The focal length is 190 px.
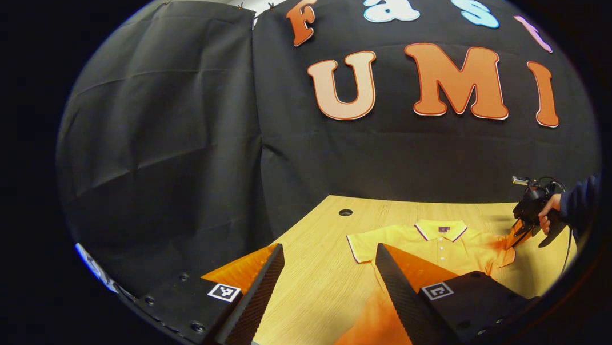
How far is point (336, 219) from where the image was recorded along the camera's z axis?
674 mm

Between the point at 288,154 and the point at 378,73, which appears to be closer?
the point at 378,73

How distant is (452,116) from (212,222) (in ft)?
3.53

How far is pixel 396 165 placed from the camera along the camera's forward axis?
0.69m

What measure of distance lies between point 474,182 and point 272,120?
38.13 inches

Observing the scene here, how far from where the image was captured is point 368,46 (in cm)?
53.7

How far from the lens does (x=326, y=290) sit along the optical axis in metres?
0.34

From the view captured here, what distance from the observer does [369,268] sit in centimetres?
38.6

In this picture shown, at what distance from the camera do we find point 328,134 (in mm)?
800

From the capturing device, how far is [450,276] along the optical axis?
70 millimetres

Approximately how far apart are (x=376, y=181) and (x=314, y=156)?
32.2cm

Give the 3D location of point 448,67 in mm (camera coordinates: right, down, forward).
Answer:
(496, -434, 396)

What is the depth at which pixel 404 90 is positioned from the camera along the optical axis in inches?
21.58

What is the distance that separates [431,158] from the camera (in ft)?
1.95

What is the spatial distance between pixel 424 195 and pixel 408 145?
0.26 meters

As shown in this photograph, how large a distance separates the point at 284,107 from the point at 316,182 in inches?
17.53

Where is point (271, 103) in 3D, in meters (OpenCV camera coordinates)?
(-0.173, -0.366, 0.803)

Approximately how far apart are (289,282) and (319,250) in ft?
0.50

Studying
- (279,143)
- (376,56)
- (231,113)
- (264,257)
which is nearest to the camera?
(264,257)

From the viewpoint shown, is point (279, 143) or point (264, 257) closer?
point (264, 257)

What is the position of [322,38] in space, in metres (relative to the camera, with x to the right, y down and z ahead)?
(0.051, -0.685, 0.614)

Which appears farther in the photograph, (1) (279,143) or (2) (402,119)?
(1) (279,143)

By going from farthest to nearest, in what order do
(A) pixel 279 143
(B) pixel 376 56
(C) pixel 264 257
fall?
(A) pixel 279 143 > (B) pixel 376 56 > (C) pixel 264 257
